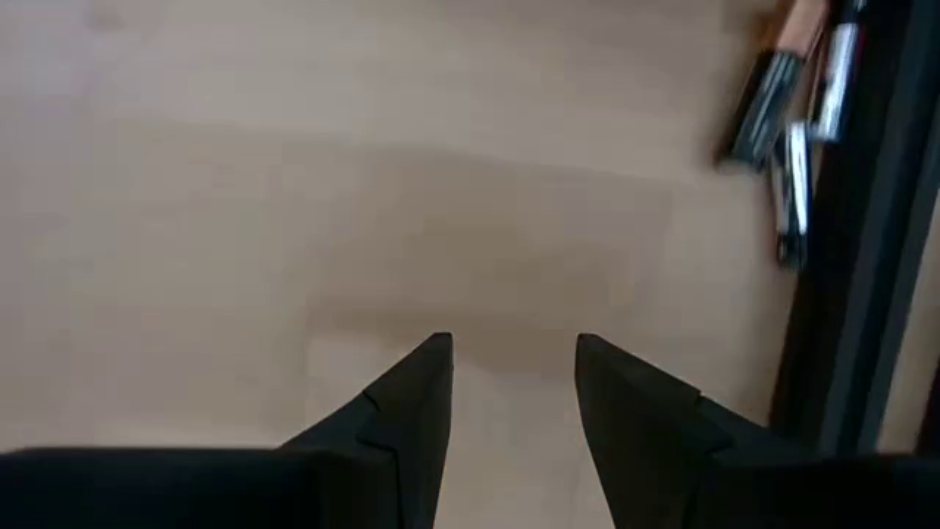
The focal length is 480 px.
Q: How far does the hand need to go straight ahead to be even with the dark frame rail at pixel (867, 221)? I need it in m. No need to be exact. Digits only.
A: 0.04
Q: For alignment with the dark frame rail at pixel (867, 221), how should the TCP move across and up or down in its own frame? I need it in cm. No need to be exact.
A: 10 to the right, then 2 up
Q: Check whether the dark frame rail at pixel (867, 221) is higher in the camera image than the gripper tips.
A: yes
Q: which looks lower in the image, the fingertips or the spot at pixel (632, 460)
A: the spot at pixel (632, 460)
